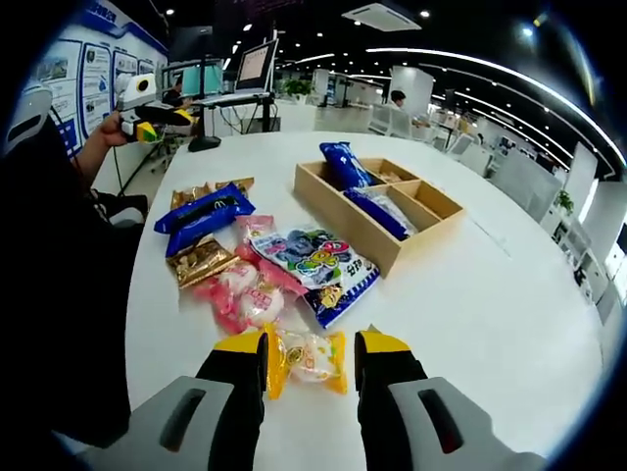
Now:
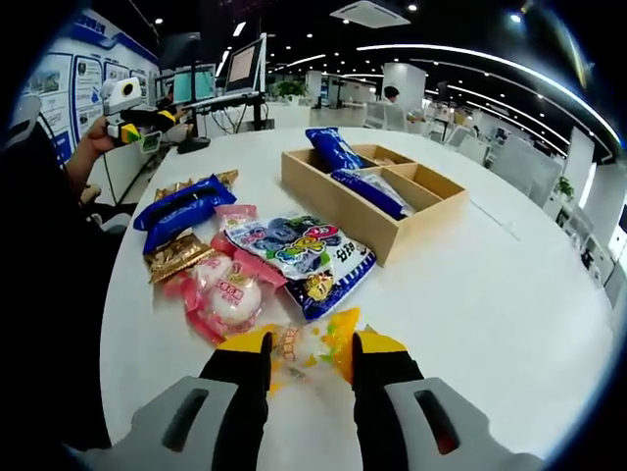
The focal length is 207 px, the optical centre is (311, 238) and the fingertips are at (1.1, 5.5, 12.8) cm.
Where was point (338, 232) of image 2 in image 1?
[349, 248]
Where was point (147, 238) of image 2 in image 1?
[169, 242]
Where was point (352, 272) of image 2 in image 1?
[358, 284]
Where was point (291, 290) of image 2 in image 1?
[307, 298]
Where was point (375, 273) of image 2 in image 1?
[378, 285]
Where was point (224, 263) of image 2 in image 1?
[251, 272]
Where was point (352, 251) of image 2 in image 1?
[359, 267]
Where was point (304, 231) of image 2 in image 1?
[319, 245]
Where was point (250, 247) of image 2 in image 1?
[273, 258]
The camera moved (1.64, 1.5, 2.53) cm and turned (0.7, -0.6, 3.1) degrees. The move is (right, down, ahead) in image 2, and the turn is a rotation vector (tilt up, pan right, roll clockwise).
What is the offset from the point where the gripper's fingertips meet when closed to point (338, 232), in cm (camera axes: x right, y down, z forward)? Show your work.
Match in image 1: (349, 248)
Lens distortion: too large to triangulate
Depth ~ 17.6 cm
Right of the camera = (x - centre x) * depth / focal length = (338 - 311) * 17.6 / 207 = 2.3 cm
Down from the camera = (y - centre y) * depth / focal length = (232 - 238) * 17.6 / 207 = -0.5 cm
Offset = (right, down, depth) - fingertips = (2.3, -0.5, 17.6) - (1.1, 5.5, 12.8) = (1.2, -6.0, 4.8) cm
Between the fingers? no
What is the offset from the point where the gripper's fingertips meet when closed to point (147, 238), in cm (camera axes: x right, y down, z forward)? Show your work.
Match in image 1: (169, 242)
Lens distortion: too large to triangulate
Depth ~ 16.1 cm
Right of the camera ~ -16.7 cm
Down from the camera ~ 0.0 cm
Offset = (right, down, depth) - fingertips = (-16.7, 0.0, 16.1) - (1.1, 5.5, 12.8) = (-17.8, -5.5, 3.3) cm
Between the fingers? no
